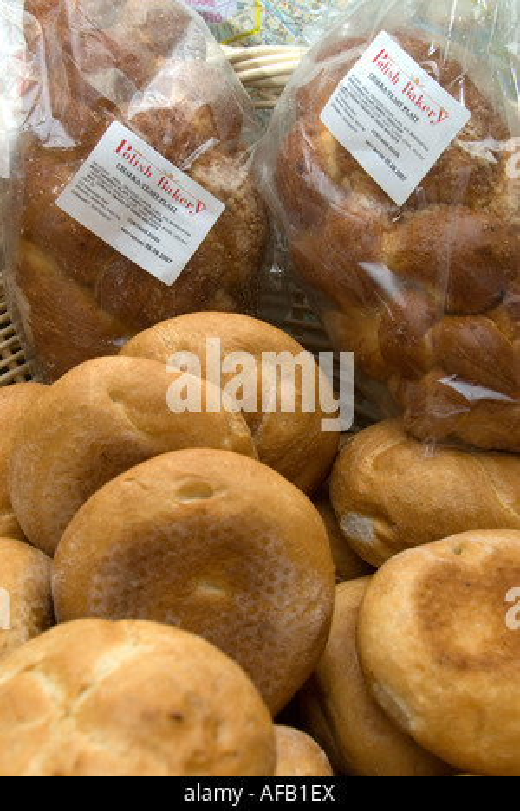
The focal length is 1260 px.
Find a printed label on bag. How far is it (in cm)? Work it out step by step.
Position in the image: (394, 118)
Endpoints: (368, 49), (416, 186)
Apparent span = √((416 - 368)² + (186 - 49)²) = 145 px
True span ≈ 6.8 cm
Depth = focal length · true span / apparent span = 1260 · 6.8 / 145 = 59.1 cm
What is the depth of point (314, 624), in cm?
49.0
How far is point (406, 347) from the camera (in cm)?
58.7
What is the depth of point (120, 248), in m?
0.633
